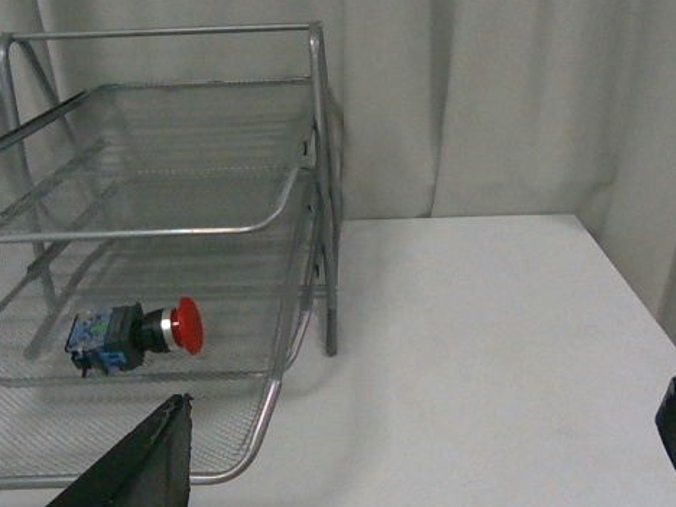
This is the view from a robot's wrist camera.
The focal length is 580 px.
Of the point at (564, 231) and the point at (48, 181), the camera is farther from the point at (564, 231).
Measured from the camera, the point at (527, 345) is 527 millimetres away.
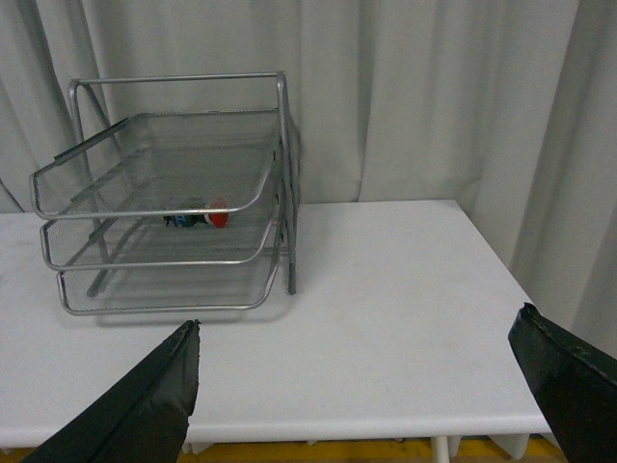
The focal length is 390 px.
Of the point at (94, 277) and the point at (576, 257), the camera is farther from the point at (576, 257).
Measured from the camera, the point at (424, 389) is 394 millimetres away.
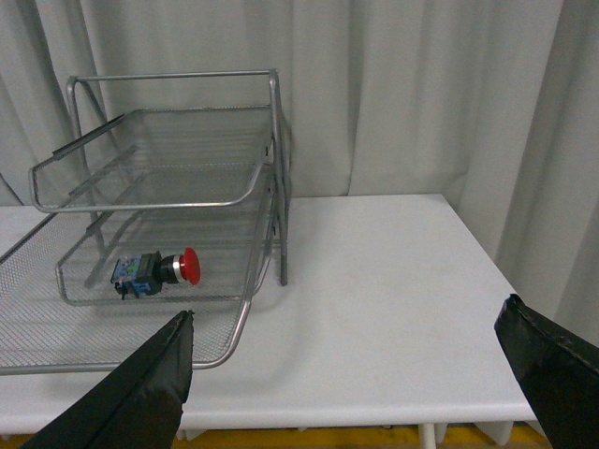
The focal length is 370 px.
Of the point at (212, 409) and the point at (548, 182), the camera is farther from the point at (548, 182).
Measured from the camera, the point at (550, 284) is 745 millimetres away.
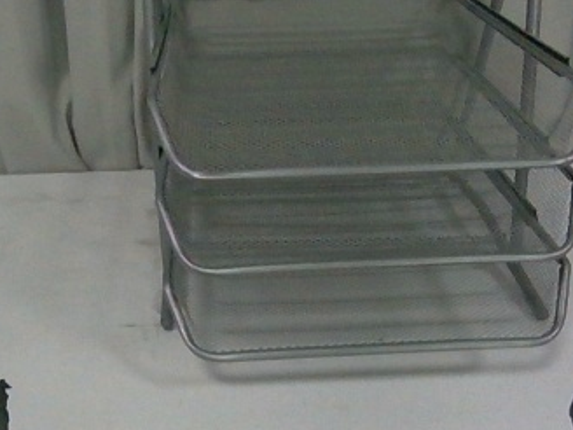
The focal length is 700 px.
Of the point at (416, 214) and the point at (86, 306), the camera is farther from the point at (416, 214).
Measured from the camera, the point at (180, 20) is 671 millimetres away.
